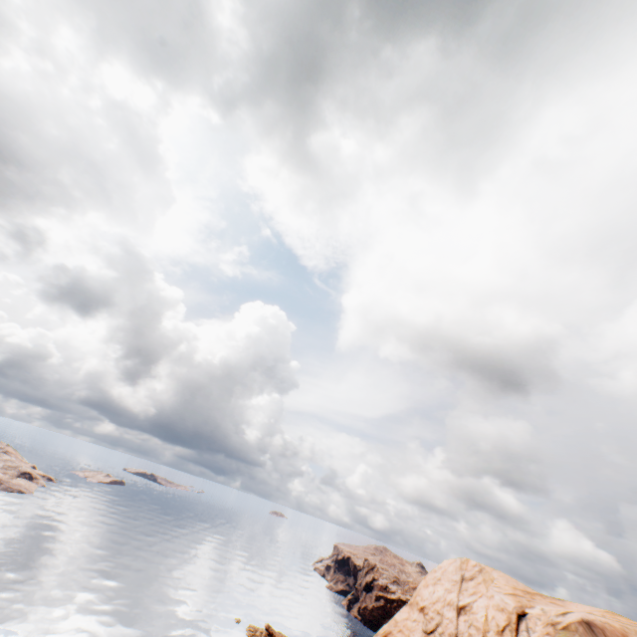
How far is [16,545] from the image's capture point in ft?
241

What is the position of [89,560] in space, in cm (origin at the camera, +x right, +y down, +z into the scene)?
(-5623, 5940, 7806)

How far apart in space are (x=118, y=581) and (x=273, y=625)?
1464 inches

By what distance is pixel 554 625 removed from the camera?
30.4 metres

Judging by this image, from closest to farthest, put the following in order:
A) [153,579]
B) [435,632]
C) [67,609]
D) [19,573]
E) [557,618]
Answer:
[557,618] → [435,632] → [67,609] → [19,573] → [153,579]

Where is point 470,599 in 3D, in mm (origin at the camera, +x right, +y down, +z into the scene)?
(21520, 39865, 45156)

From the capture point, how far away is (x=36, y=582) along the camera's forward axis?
6150 centimetres

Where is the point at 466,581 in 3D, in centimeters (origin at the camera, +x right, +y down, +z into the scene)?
(2230, 3973, 4806)

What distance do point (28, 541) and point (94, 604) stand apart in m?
32.7

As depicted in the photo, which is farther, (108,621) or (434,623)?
(108,621)

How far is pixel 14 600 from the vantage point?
54156mm

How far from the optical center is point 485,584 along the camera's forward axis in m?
45.2

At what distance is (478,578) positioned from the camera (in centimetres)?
4722

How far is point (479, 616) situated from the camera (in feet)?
137

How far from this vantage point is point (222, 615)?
238 feet

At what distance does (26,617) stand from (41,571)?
1902 cm

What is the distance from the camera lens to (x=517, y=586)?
41.1 m

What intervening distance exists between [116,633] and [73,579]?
21292 mm

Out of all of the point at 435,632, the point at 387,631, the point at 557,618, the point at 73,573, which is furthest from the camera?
the point at 73,573

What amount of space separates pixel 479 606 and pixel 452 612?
4.67m

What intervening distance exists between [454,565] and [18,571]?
3270 inches

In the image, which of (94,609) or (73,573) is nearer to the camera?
(94,609)

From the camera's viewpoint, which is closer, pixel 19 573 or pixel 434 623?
pixel 434 623
